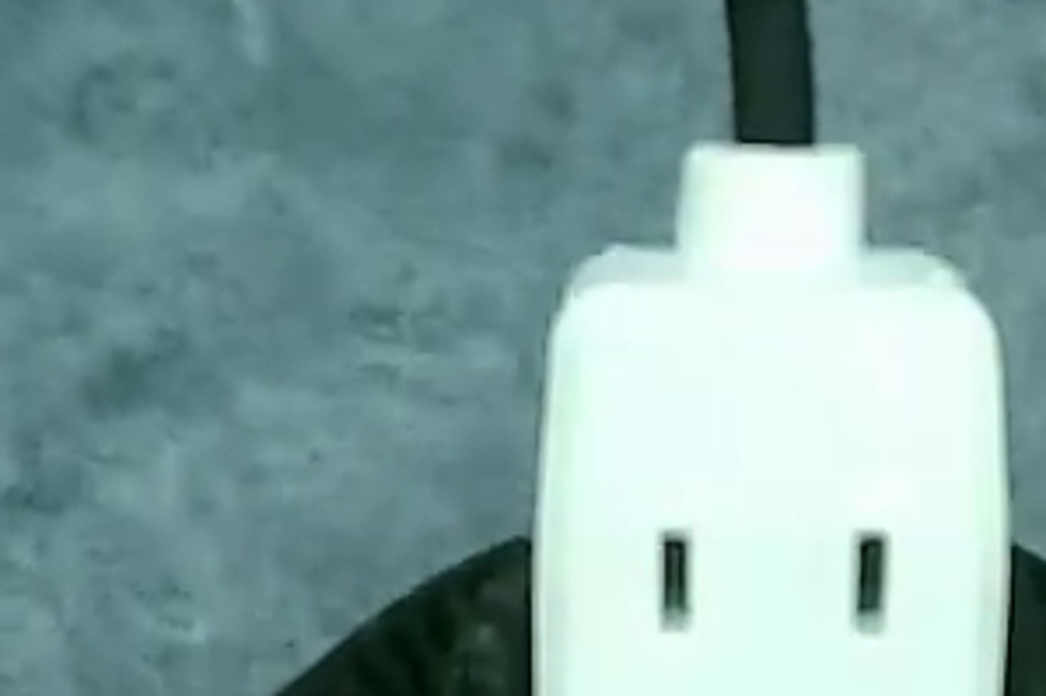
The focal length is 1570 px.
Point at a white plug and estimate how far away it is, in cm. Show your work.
Location: (774, 519)
Edge pixels: (535, 572), (1004, 584)
Apparent size = sqrt((1004 - 535)^2 + (584 - 572)^2) = 469 px
True size ≈ 3.2 cm
Distance = focal length * true size / apparent size = 1570 * 3.2 / 469 = 10.7 cm
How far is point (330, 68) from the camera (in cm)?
14.8
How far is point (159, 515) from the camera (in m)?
0.16
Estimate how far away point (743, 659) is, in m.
0.11
